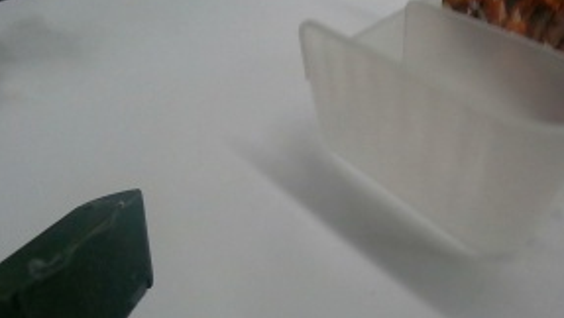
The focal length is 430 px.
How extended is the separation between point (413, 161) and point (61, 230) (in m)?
0.155

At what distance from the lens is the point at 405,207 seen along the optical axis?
222mm

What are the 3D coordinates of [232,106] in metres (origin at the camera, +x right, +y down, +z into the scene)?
(-0.034, -0.037, 0.309)

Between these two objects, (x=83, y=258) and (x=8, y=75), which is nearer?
(x=83, y=258)

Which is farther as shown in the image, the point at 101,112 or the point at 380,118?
the point at 101,112

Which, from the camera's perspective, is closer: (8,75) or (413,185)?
(413,185)

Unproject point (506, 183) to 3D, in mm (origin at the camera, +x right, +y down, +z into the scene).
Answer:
(86, 9, 156)

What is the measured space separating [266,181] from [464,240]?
114 millimetres

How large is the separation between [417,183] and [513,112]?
85mm

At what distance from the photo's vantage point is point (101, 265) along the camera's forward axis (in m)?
0.072

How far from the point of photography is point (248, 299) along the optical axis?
0.202 m

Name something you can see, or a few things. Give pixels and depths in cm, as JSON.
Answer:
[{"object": "box", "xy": [466, 140], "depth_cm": 15.6}]

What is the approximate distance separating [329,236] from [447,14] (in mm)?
143

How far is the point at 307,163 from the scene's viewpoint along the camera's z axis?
0.845ft

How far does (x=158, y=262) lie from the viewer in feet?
0.736

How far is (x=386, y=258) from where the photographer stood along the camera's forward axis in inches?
8.08

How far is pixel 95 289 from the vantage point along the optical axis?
7.0 centimetres

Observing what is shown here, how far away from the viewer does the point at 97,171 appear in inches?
11.06
